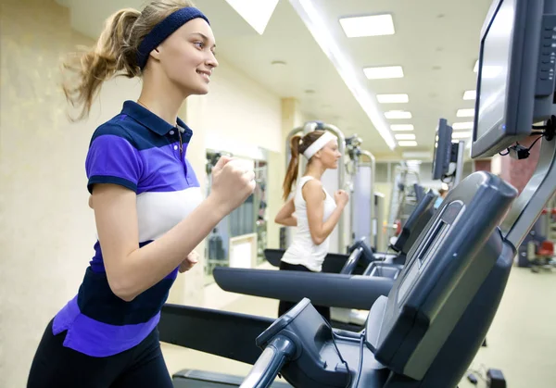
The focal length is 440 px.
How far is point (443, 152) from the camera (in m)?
2.23
